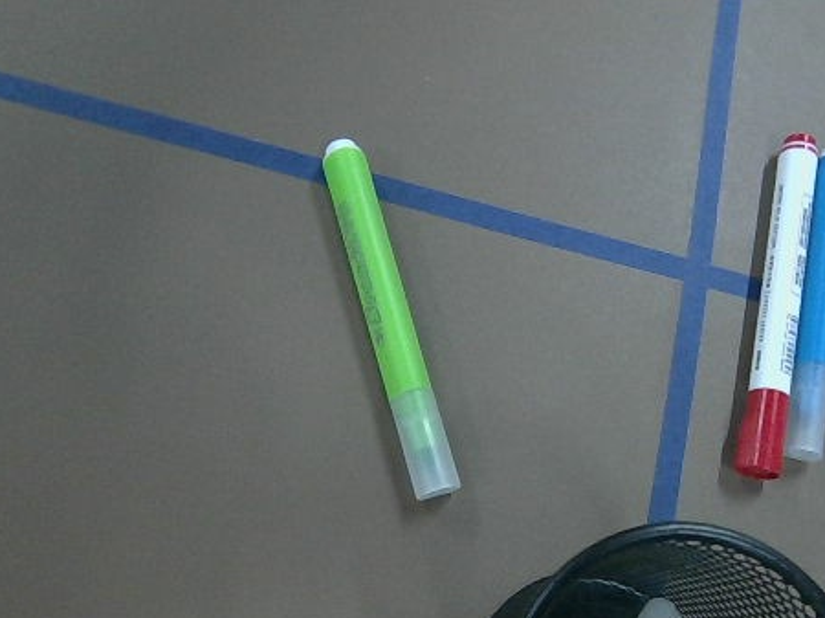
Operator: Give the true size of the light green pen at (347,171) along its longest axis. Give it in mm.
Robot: Estimated 132 mm.
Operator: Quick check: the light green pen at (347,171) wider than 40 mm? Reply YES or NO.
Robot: NO
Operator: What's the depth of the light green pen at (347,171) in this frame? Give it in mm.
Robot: The depth is 300 mm.
